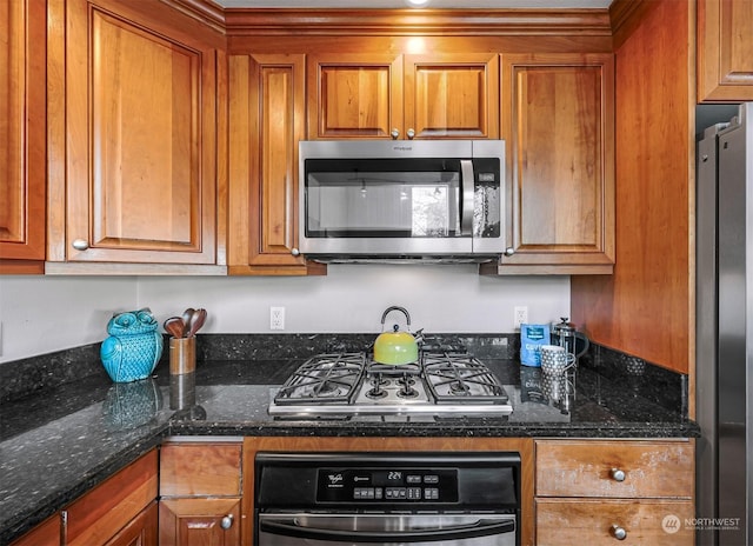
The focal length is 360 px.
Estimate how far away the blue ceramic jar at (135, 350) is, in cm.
147.9
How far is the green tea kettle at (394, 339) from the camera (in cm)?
148.3
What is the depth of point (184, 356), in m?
1.540
